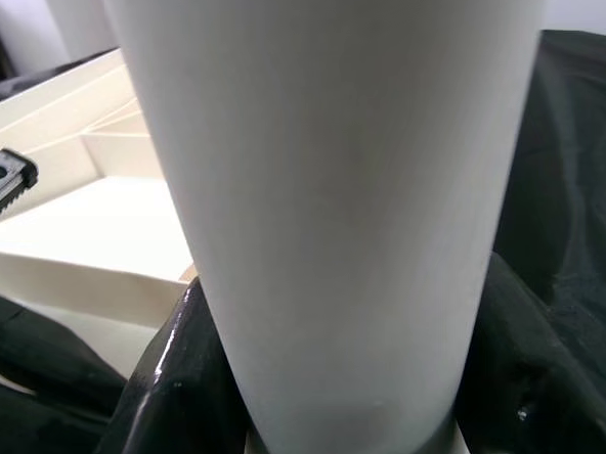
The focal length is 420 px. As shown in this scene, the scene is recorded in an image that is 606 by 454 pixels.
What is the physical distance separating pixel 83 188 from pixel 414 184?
0.897 ft

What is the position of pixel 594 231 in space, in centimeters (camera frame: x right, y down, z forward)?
(15.3, 0.2, 21.7)

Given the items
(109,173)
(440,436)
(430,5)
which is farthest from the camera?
(109,173)

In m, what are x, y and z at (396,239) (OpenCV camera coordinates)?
(0.012, 0.002, 0.051)

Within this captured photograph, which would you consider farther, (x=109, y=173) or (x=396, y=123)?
(x=109, y=173)

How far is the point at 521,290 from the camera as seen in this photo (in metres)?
0.06

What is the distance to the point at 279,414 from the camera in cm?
5.7

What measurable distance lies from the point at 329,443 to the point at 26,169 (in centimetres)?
11.8

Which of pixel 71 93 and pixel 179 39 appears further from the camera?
pixel 71 93

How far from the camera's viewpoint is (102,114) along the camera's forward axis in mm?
318

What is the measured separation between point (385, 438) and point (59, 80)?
1.323 feet

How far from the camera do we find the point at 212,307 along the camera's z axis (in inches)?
2.21

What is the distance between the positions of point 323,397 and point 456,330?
0.02 metres

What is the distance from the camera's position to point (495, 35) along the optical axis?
0.04m

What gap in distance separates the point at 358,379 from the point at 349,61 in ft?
0.12

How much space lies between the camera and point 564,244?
20.9 cm

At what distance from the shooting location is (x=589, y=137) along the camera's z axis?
0.998ft

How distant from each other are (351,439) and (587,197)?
0.819 feet

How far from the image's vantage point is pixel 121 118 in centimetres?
30.7

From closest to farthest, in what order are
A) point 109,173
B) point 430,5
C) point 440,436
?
point 430,5
point 440,436
point 109,173

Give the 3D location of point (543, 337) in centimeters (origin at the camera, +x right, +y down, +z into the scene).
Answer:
(3.3, 1.5, 5.7)

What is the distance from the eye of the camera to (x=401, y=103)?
4.3cm
